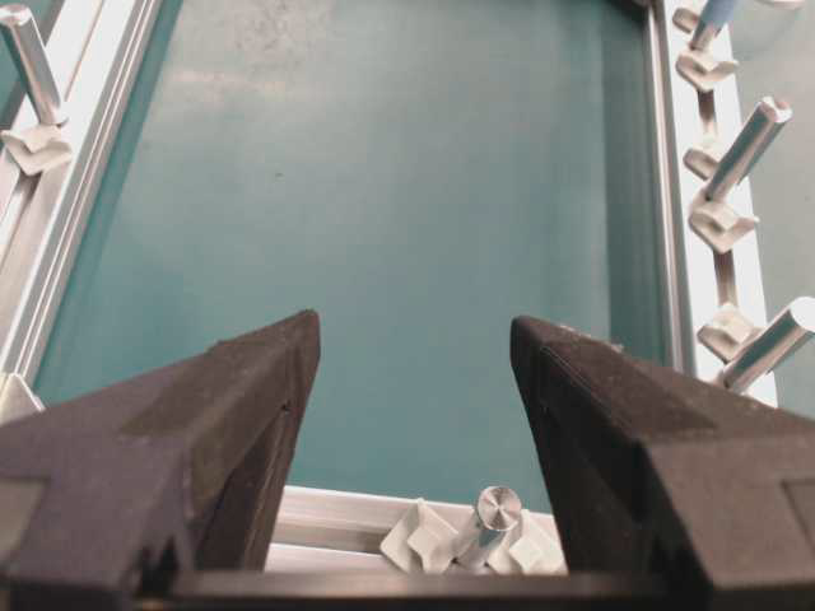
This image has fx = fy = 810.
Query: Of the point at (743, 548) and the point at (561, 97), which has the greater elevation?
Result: The point at (743, 548) is higher.
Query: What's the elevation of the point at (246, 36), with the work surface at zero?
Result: Its height is 0.0 inches.
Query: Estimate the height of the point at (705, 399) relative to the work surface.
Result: Its height is 8.6 inches.
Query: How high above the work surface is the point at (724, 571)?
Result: Its height is 9.4 inches.
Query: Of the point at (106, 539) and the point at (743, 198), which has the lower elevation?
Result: It's the point at (743, 198).
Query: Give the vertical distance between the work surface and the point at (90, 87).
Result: Its height is 1.0 inches.
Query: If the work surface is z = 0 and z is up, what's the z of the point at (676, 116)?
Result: It's 1.1 inches up.
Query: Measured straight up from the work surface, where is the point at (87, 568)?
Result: Its height is 9.3 inches.
